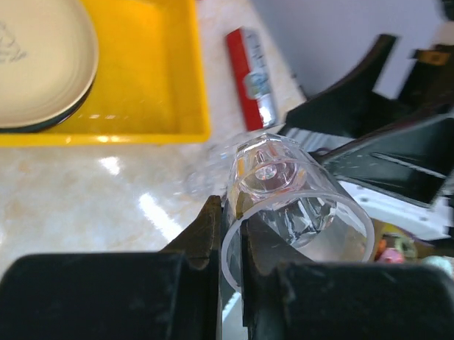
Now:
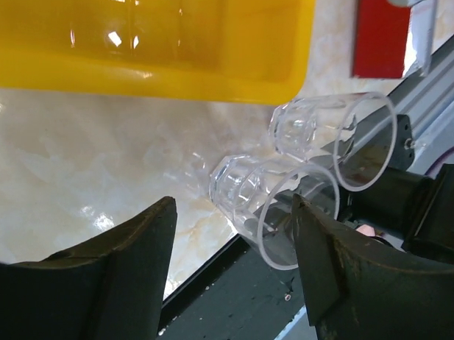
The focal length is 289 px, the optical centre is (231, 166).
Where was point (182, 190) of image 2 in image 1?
[173, 191]
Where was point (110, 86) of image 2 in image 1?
[148, 141]
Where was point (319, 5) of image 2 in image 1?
[219, 105]
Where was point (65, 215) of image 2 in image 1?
[126, 202]
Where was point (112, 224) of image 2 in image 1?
[145, 206]
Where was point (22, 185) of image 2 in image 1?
[111, 189]
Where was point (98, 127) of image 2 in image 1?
[136, 165]
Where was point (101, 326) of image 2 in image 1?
on the gripper
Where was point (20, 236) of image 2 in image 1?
[111, 211]
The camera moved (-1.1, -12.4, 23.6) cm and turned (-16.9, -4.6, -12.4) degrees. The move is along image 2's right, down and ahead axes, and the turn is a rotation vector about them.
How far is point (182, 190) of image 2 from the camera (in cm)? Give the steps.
In image 1: (173, 191)
Lens distortion: small
Corrected for the turn = (173, 191) rotated by (16.9, 4.6, 12.4) degrees = (201, 95)
Disparity in y = 95 - 190 = -95 px
Pixels from centre = 95 - 166 = -71 px
Depth = (focal length · move down - pixels from centre · move ahead) / disparity = (289 · (-12.4) - (-71) · 23.6) / (-95) = (-3583.6 - (-1675.6)) / (-95) = -1908 / (-95) = 20.1 cm
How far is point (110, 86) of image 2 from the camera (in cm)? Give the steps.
In image 1: (148, 141)
Lens distortion: small
Corrected for the turn = (148, 141) rotated by (16.9, 4.6, 12.4) degrees = (184, 36)
Disparity in x = 184 - 110 = 74 px
Pixels from centre = 184 - 231 = -47 px
Depth = (focal length · move right - pixels from centre · move ahead) / disparity = (289 · (-1.1) - (-47) · 23.6) / 74 = (-317.9 - (-1109.2)) / 74 = 791.3 / 74 = 10.7 cm
